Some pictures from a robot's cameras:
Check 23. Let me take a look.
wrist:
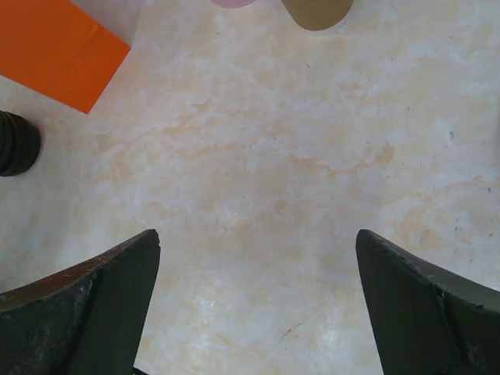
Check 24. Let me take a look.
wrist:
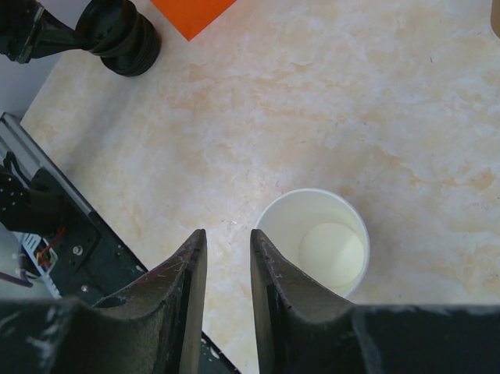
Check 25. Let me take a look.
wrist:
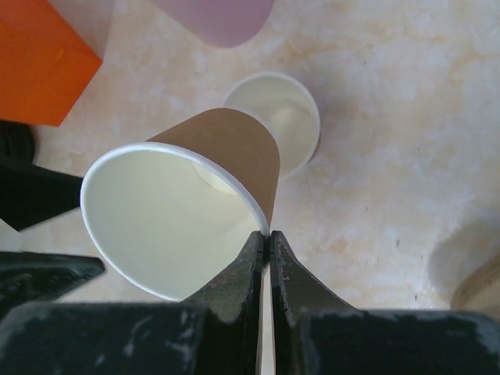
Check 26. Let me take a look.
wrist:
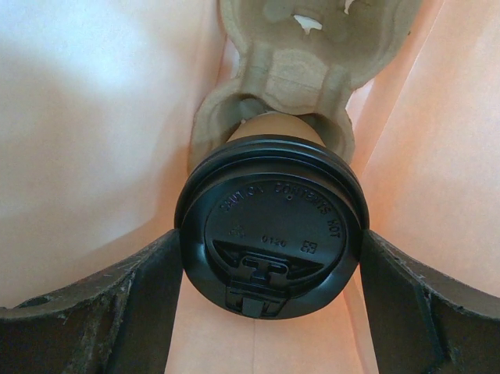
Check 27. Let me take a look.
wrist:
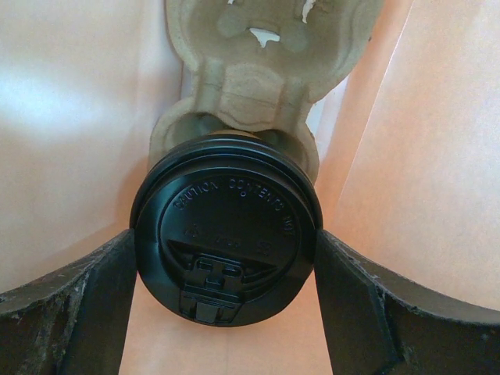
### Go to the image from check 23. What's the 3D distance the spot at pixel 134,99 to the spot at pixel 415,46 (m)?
0.337 meters

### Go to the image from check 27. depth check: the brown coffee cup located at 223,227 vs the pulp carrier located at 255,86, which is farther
the pulp carrier

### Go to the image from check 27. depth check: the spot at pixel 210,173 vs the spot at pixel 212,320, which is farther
the spot at pixel 212,320

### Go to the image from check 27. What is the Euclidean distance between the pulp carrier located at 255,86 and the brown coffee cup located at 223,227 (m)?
0.078 meters

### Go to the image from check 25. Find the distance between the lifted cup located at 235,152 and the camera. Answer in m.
0.142 meters

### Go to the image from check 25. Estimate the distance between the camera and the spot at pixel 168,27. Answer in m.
0.405 meters

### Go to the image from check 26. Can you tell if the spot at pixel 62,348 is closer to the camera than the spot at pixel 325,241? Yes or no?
yes

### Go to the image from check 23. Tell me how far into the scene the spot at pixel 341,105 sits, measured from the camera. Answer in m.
0.334 meters

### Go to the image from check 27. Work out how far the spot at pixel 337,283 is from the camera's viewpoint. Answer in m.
0.118 meters

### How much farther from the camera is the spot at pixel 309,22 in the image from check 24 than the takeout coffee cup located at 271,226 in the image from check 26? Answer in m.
0.266 meters

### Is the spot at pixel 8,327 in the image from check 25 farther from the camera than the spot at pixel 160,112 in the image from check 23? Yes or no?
no

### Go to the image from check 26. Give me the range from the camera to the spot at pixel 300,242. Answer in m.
0.137 meters

